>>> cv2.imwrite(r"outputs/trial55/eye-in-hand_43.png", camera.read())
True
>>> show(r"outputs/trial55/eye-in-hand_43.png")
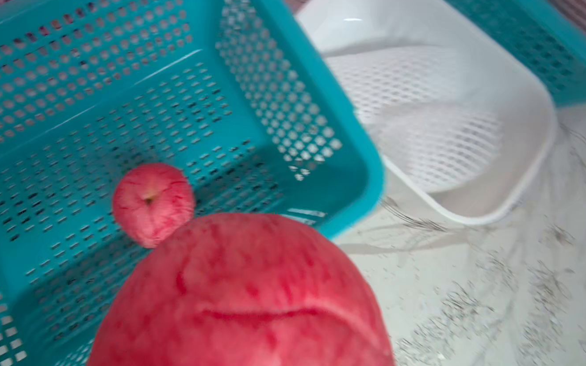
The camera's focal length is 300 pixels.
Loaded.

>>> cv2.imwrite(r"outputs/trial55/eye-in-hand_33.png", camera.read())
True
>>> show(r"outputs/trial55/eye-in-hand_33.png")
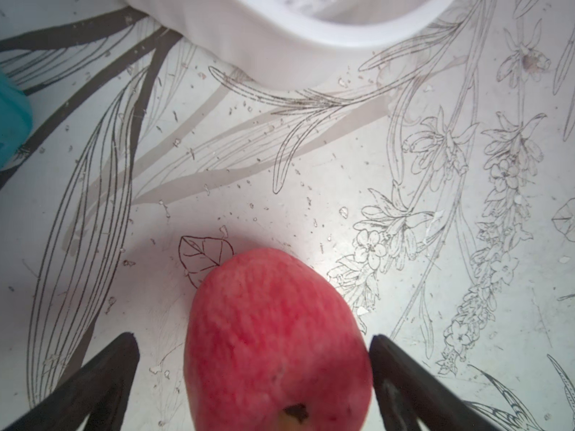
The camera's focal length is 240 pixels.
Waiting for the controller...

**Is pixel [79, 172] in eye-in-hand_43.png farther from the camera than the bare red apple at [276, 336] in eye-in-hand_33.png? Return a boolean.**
true

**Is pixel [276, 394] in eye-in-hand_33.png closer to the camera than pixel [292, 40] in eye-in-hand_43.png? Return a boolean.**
true

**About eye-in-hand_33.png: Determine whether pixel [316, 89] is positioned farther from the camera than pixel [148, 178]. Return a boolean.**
true

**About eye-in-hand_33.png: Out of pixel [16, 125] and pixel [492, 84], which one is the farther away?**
pixel [492, 84]

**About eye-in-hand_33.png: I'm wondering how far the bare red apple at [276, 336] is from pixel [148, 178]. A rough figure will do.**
about 10 cm

